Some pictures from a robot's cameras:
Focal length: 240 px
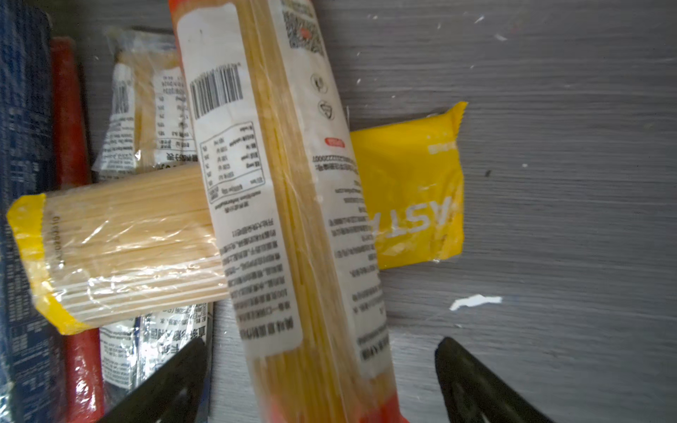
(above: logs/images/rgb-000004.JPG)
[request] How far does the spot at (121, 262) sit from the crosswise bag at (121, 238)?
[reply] 13 millimetres
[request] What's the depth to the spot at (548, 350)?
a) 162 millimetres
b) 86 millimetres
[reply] a) 162 millimetres
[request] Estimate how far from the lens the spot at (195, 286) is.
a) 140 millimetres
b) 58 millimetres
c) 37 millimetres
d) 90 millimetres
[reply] a) 140 millimetres
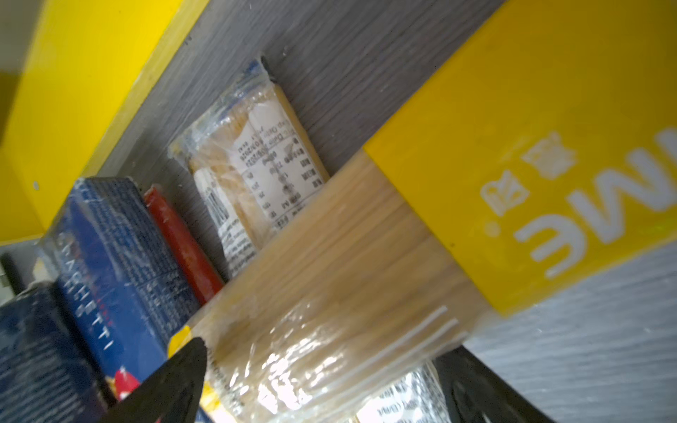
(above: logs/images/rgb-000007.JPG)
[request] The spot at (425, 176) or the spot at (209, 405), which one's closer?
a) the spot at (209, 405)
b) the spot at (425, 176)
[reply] b) the spot at (425, 176)
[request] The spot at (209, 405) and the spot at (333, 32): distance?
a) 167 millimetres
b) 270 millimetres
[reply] a) 167 millimetres
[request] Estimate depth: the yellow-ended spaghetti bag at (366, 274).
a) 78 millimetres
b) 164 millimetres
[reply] a) 78 millimetres
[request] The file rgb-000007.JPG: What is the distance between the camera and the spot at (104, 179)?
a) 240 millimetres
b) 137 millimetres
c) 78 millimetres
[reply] b) 137 millimetres
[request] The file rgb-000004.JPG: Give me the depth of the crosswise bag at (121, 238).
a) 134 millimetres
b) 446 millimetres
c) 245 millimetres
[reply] a) 134 millimetres
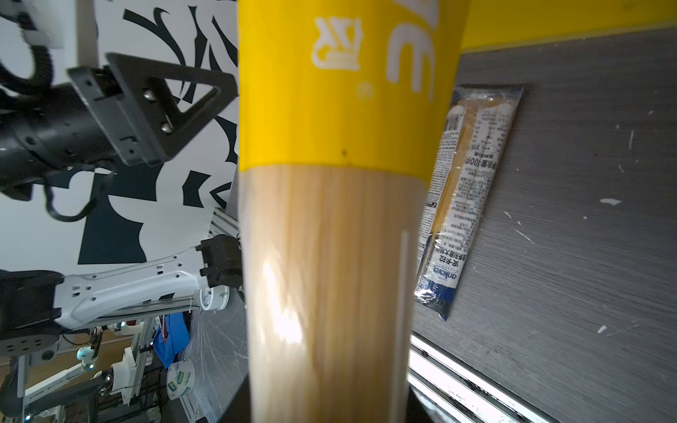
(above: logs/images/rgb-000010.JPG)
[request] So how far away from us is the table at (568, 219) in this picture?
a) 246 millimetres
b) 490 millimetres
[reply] a) 246 millimetres
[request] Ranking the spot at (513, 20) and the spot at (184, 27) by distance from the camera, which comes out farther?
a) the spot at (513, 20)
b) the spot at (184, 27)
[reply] b) the spot at (184, 27)
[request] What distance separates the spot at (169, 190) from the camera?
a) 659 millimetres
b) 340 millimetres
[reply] a) 659 millimetres
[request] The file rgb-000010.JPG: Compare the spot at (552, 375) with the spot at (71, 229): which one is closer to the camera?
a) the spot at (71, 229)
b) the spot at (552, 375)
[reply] b) the spot at (552, 375)
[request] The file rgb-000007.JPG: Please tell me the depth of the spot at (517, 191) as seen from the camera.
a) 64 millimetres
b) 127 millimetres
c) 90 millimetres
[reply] a) 64 millimetres
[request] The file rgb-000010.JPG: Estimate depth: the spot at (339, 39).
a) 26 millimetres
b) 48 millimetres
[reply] b) 48 millimetres
